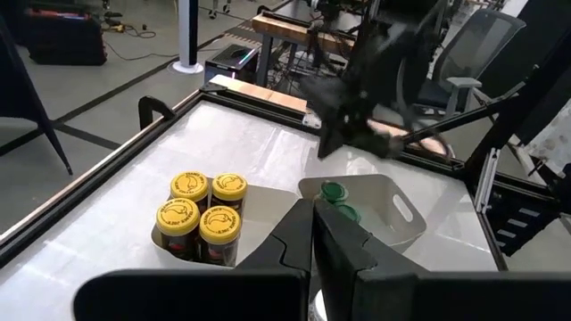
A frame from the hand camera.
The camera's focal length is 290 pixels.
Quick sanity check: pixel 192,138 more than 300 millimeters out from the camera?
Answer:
Yes.
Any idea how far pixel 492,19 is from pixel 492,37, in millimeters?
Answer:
Roughly 182 millimeters.
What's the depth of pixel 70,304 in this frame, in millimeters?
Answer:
Roughly 349 millimeters.
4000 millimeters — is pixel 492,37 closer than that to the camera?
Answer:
Yes.
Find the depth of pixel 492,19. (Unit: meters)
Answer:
Roughly 2.017 meters.
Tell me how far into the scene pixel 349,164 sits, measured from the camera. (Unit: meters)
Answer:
Roughly 0.695 meters.
